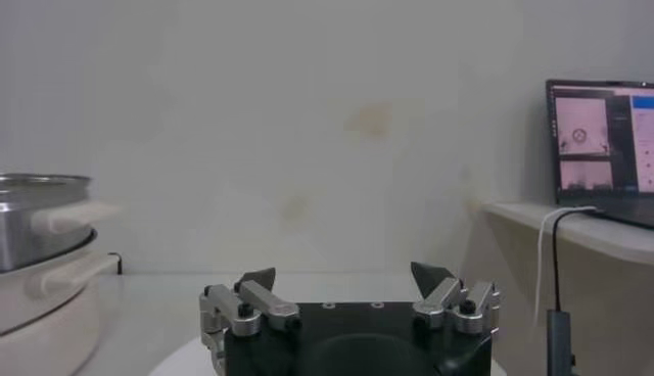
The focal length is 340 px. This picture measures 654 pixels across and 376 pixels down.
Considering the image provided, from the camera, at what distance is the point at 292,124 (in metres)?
0.664

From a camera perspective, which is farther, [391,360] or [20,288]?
[20,288]

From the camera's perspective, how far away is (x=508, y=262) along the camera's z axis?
745mm

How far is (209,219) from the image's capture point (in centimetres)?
67.6

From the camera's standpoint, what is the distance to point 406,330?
0.482 ft

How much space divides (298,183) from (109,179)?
1.220 feet

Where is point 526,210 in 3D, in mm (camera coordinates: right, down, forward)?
(361, 31, 611)

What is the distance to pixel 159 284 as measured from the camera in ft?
2.075

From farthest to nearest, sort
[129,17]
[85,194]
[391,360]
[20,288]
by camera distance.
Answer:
[129,17]
[85,194]
[20,288]
[391,360]

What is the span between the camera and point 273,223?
68.7cm

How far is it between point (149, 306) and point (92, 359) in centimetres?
13.8

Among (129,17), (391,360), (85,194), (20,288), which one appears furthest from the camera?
(129,17)

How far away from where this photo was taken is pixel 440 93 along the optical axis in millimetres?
680

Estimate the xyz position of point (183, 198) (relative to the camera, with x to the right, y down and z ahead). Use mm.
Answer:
(-290, 9, 667)

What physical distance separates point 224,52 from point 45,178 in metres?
0.363

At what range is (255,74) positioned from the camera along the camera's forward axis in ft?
2.129

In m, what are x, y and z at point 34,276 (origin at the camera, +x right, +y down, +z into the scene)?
(-0.283, 0.079, 0.319)

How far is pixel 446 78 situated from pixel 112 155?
26.71 inches

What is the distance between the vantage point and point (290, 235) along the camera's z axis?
69.5 centimetres

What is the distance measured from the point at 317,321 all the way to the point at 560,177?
2.294ft

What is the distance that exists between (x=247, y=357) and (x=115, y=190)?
0.658 meters
